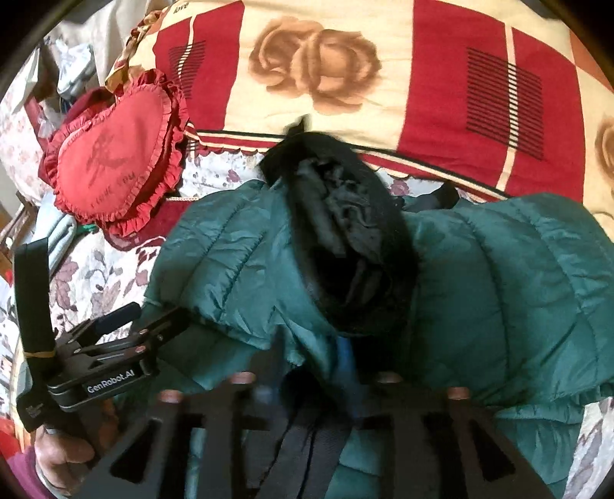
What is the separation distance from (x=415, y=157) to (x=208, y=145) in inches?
12.59

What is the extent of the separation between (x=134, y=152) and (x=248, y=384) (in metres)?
0.491

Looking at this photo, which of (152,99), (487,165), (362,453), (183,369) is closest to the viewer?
(362,453)

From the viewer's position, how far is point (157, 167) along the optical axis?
365mm

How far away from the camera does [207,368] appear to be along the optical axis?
0.151 metres

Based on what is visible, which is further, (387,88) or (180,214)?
(180,214)

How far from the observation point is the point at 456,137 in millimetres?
201

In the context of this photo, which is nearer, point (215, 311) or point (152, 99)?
point (215, 311)

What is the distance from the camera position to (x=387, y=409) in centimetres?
6.4

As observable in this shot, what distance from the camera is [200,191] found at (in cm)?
39.8

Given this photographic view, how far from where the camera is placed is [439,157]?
8.72 inches

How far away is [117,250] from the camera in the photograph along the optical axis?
15.11 inches

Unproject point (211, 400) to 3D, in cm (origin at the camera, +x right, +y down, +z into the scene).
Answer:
(-3.4, 4.6, 6.9)

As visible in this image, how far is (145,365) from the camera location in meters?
0.110

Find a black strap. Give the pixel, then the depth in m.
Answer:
(307,441), 0.112 m

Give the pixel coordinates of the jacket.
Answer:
[499,288]

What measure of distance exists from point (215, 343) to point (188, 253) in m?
0.112

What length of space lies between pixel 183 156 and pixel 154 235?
165 millimetres

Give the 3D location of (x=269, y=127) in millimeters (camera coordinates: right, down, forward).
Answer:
(-55, -201, 287)
